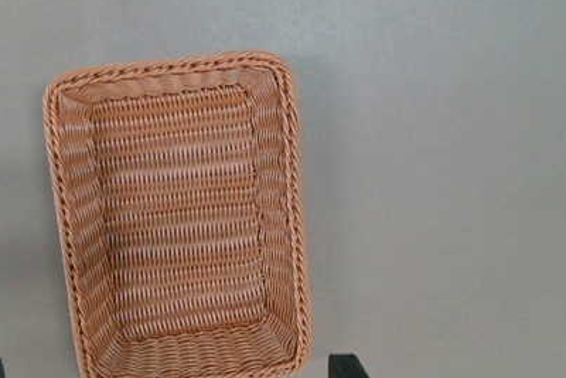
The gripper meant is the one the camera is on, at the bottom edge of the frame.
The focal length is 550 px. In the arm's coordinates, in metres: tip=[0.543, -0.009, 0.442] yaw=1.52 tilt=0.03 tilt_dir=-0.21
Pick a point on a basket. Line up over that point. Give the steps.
Basket: pixel (174, 153)
Where the gripper would land: (192, 163)
Offset right in the image ≈ -0.019 m
Offset up in the image ≈ 0.011 m
Image right, in the arm's axes = (cos(yaw), sin(yaw)) = (cos(1.52), sin(1.52)) = (0.051, 0.999)
Image up, in the arm's axes = (-sin(yaw), cos(yaw)) = (-0.999, 0.051)
Move = offset right × image right + offset up × image up = -0.019 × (0.051, 0.999) + 0.011 × (-0.999, 0.051) = (-0.012, -0.018) m
Goal = tip + move = (0.543, -0.009) + (-0.012, -0.018) = (0.531, -0.027) m
Length of the move = √((-0.012)² + (-0.018)²) = 0.022 m
Lined up to begin with (within 0.02 m)? 0.022 ≥ 0.02, so no
